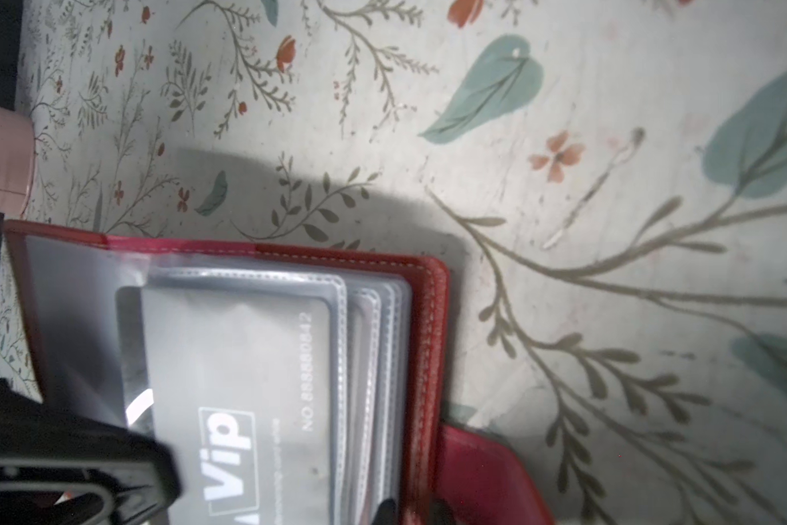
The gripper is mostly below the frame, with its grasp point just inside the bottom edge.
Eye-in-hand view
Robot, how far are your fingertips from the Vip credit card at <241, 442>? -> 4.7 cm
